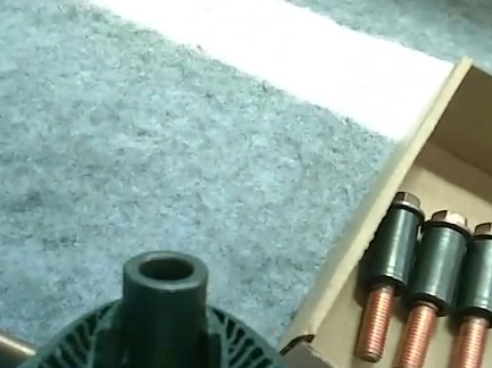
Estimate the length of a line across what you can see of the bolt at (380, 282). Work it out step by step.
Actual size ≈ 7.3 cm
Opposite edges: (356, 355), (410, 195)
Size in pixels = √((410 - 356)² + (355 - 195)²) = 169 px
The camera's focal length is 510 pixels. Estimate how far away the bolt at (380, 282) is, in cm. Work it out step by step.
Distance = focal length · actual size / size in pixels = 510 · 7.3 / 169 = 22.0 cm
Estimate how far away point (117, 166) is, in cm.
23.4
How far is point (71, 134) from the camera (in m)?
0.240
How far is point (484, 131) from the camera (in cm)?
24.1
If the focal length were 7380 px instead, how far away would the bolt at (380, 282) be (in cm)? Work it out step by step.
Distance = focal length · actual size / size in pixels = 7380 · 7.3 / 169 = 318.8 cm
